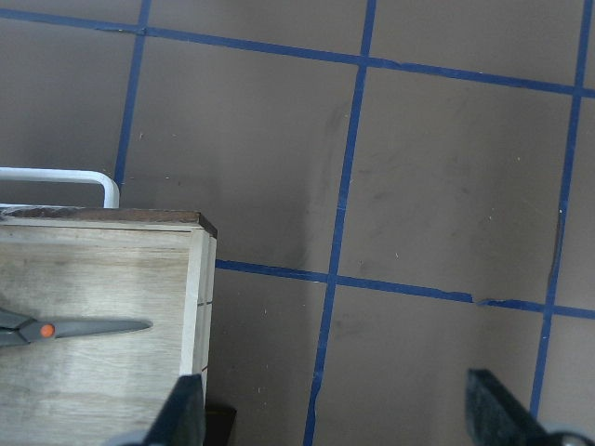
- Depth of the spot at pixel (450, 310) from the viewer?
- ~46.8 cm
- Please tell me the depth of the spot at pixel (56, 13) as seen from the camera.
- ~46.6 cm
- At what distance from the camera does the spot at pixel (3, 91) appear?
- ~46.6 cm
